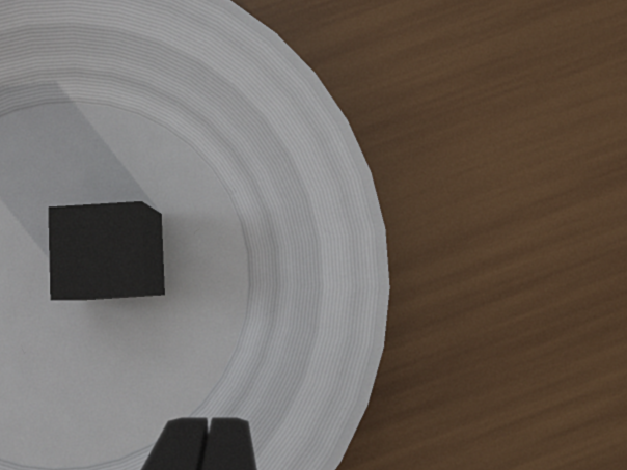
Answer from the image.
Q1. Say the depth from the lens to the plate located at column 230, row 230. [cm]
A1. Approximately 22.0 centimetres

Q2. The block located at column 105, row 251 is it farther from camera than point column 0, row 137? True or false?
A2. False

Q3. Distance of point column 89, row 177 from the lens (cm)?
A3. Approximately 22.0 centimetres

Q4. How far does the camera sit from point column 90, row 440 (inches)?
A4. Approximately 8.3 inches

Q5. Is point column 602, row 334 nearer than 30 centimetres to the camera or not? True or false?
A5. True

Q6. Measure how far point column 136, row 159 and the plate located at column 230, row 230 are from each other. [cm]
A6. Approximately 4.1 centimetres

